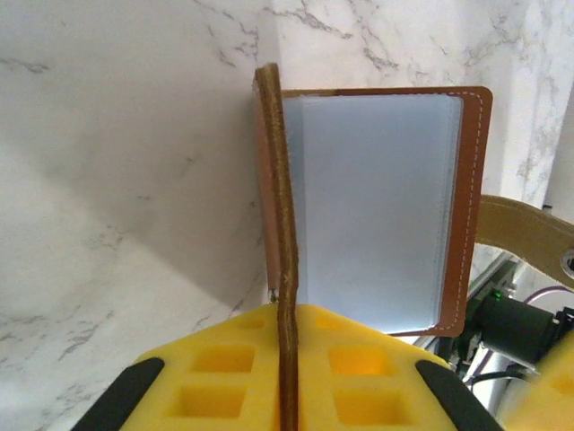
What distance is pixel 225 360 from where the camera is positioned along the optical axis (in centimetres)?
7.1

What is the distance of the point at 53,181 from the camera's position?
85 mm

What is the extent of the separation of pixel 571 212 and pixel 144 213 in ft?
2.28

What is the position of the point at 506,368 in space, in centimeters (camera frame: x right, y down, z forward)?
(34.4, 24.1, 54.1)

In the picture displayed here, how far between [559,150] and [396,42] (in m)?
0.56

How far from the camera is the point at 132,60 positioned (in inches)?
3.55

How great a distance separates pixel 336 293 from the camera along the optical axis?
0.474 feet

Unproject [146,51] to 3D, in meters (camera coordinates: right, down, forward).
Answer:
(-0.037, -0.043, 0.092)

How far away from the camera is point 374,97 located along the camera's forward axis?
0.13 meters

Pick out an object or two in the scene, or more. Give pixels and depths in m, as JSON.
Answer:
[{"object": "pale blue-grey pocket panel", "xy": [377, 206], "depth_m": 0.133}, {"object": "card holder", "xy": [466, 206], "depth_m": 0.134}]

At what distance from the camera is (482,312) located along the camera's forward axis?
1.249 ft

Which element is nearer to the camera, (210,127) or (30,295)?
(30,295)

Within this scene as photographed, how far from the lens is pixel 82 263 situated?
9.4cm

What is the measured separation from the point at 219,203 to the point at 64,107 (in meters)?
0.05

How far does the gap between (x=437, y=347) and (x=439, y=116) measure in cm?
27.8

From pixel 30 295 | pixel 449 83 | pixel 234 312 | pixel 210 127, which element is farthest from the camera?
pixel 449 83

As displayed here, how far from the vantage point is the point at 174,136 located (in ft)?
0.34

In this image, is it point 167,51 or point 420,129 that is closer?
point 167,51
